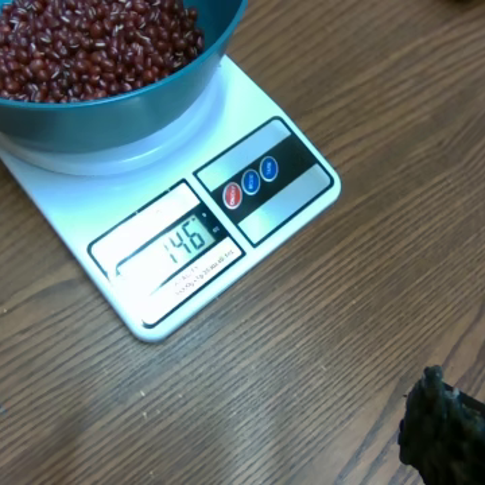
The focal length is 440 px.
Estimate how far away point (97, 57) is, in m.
0.231
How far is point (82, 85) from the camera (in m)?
0.227
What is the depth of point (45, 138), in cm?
19.6
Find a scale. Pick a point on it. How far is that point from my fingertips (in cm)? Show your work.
Where the fingertips would meet: pixel (202, 399), depth ≈ 9.5 cm
Scale: pixel (170, 209), depth ≈ 24.2 cm
Forward = object depth - fingertip depth = 24.2 - 9.5 = 14.7 cm
Right of the fingertips ≈ -1.9 cm
Down from the fingertips ≈ -5.3 cm
Straight-line distance = √(forward² + right² + down²) = √(14.7² + (-1.9)² + (-5.3)²) = 15.7 cm
